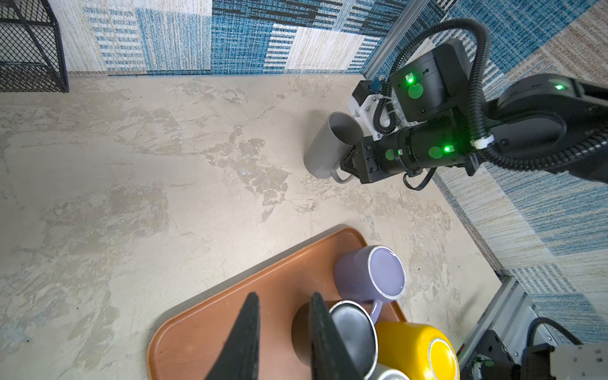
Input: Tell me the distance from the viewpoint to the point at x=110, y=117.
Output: It's roughly 14.4 inches from the lens.
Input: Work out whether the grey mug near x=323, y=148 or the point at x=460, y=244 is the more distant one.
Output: The point at x=460, y=244, I'd say.
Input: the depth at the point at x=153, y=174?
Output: About 13.8 inches.
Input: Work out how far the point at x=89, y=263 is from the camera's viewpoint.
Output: 10.9 inches or so.
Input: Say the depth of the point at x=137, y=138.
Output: It's roughly 14.5 inches from the lens.
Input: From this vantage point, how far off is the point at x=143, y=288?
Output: Approximately 11.2 inches.
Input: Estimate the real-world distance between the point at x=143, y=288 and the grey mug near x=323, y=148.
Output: 13.7 inches or so.
